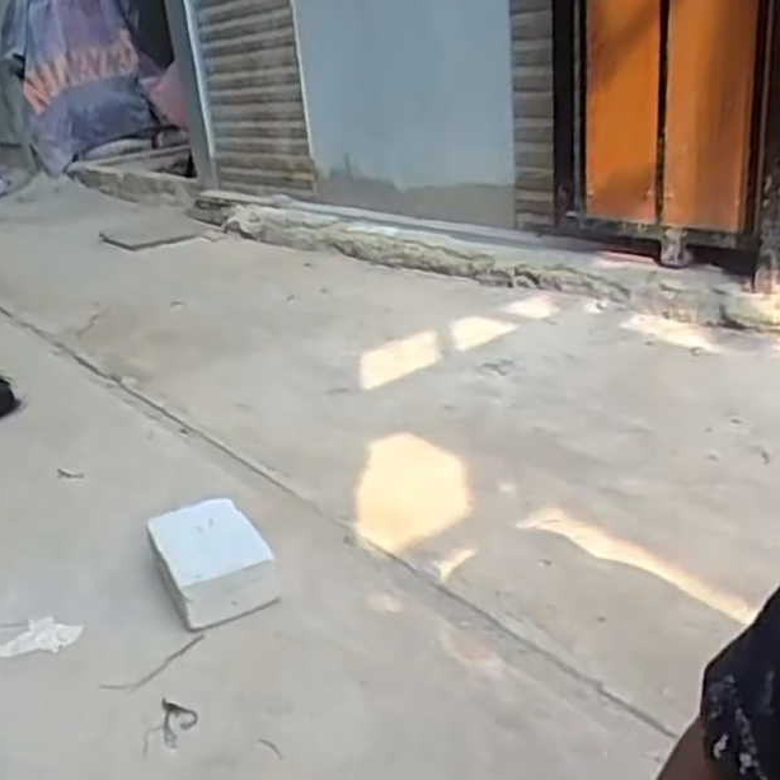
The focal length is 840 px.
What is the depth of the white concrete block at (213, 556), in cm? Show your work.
Endpoints: (195, 503), (237, 617)
True span ≈ 16.0 cm
Apparent span = √((237 - 195)² + (617 - 503)²) = 121 px
Depth = focal length × true span / apparent span = 840 × 16.0 / 121 = 111.1 cm
